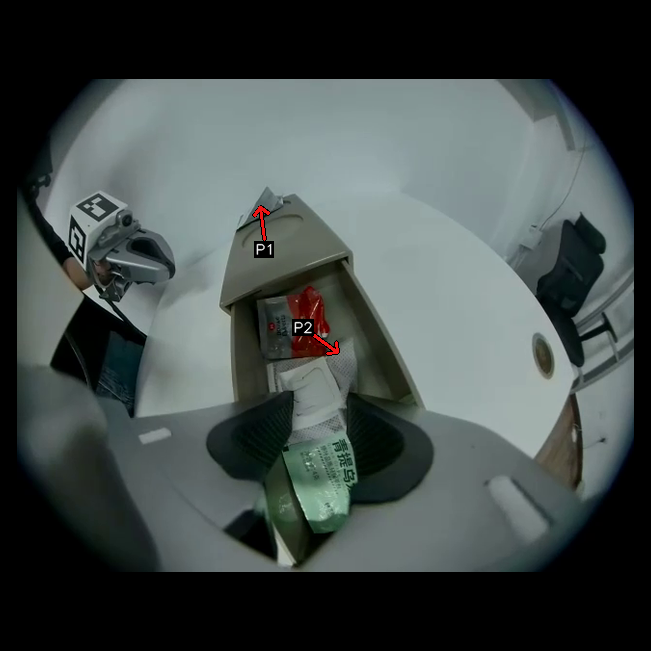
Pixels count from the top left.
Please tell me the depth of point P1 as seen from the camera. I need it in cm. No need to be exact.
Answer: 17 centimeters
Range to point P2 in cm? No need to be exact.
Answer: 12 centimeters
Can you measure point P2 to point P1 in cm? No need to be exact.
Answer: 23 centimeters
